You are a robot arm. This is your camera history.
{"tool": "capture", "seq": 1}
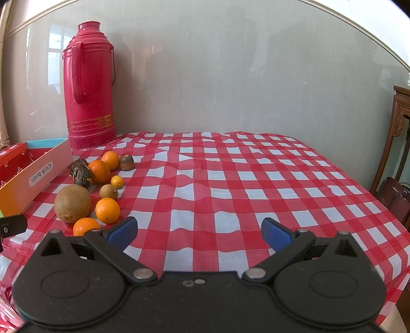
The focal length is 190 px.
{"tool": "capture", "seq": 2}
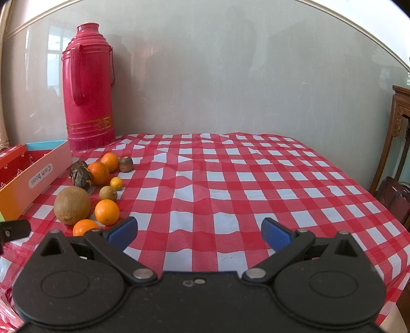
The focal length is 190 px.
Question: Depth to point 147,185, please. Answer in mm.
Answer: 296 millimetres

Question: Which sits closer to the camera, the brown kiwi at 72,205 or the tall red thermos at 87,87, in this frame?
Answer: the brown kiwi

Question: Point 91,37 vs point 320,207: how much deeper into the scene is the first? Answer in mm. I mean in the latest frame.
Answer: 82 millimetres

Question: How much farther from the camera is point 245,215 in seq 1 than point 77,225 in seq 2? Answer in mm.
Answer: 66 millimetres

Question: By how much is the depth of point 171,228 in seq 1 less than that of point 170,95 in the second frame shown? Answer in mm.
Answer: 323 millimetres

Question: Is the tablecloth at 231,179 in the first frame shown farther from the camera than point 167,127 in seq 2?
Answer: no

